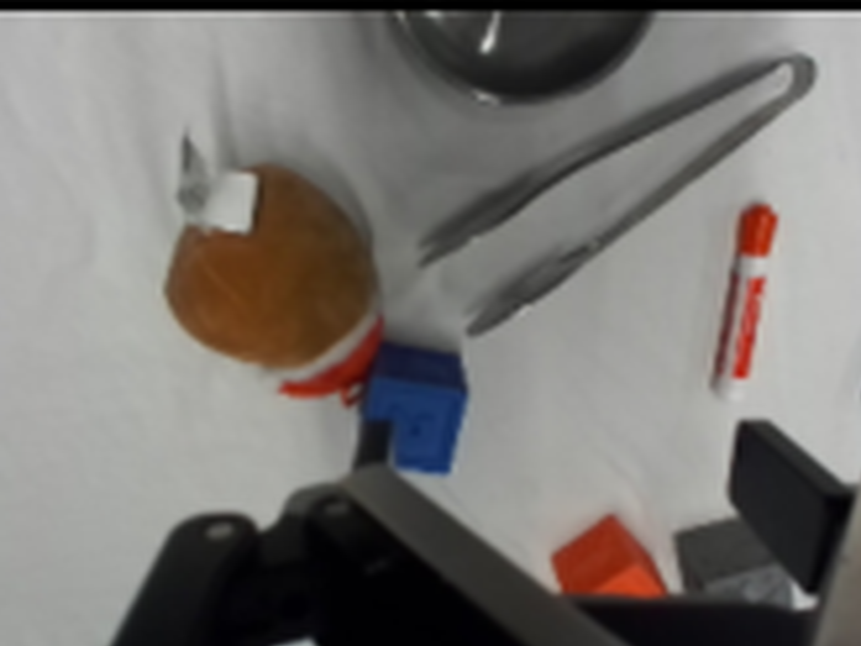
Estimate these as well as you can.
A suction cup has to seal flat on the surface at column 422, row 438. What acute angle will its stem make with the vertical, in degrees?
2°
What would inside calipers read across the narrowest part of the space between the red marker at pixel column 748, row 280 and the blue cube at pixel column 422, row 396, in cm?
16.1 centimetres
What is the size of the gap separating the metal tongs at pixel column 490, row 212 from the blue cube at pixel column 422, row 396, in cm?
1.5 centimetres
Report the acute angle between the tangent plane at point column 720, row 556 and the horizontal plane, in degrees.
72°
